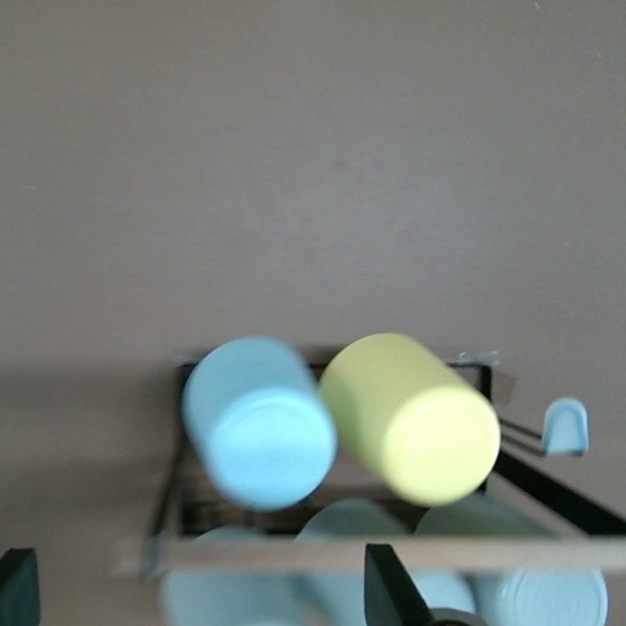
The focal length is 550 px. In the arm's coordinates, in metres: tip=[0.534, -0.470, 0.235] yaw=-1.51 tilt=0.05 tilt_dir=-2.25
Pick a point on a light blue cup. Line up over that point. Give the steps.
Light blue cup: at (261, 430)
Spot straight below the gripper: (208, 468)
Offset right in the picture: about 0.024 m
Offset up in the picture: about 0.017 m
Picture right, in the arm's axes = (cos(yaw), sin(yaw)) = (cos(-1.51), sin(-1.51)) = (0.061, -0.998)
Picture up, in the arm's axes = (-sin(yaw), cos(yaw)) = (0.998, 0.061)
Move = offset right * picture right + offset up * picture up = 0.024 * (0.061, -0.998) + 0.017 * (0.998, 0.061) = (0.018, -0.023) m
Target = tip + move = (0.534, -0.470) + (0.018, -0.023) = (0.552, -0.493) m
Length of the move = sqrt(0.018^2 + (-0.023)^2) = 0.029 m
Lined up already (within 0.02 m)? 0.029 >= 0.02, so no
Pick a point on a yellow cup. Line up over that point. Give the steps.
Yellow cup: at (413, 420)
Spot straight below the gripper: (208, 468)
Offset right in the picture: about 0.089 m
Offset up in the picture: about 0.020 m
Picture right, in the arm's axes = (cos(yaw), sin(yaw)) = (cos(-1.51), sin(-1.51)) = (0.061, -0.998)
Picture up, in the arm's axes = (-sin(yaw), cos(yaw)) = (0.998, 0.061)
Move = offset right * picture right + offset up * picture up = 0.089 * (0.061, -0.998) + 0.020 * (0.998, 0.061) = (0.025, -0.088) m
Target = tip + move = (0.534, -0.470) + (0.025, -0.088) = (0.559, -0.558) m
Length of the move = sqrt(0.025^2 + (-0.088)^2) = 0.091 m
Lined up already (within 0.02 m)? 0.091 >= 0.02, so no
